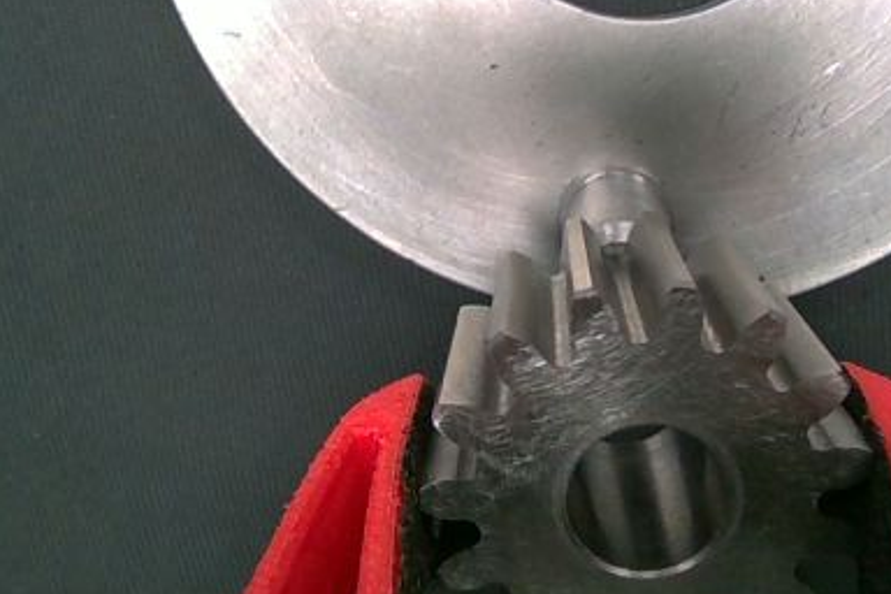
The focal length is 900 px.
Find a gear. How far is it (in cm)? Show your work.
Pixel: (639, 534)
Opposite edges: (442, 394), (815, 509)
Span in the image = sqrt((815 - 442)**2 + (509 - 394)**2) = 390 px
Physical span ~ 3.6 cm
Depth = focal length * physical span / span in the image = 900 * 3.6 / 390 = 8.3 cm
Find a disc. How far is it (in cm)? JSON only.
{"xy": [824, 110], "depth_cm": 12.3}
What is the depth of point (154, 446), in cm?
14.7
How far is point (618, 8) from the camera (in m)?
0.127
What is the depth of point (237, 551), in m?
0.151
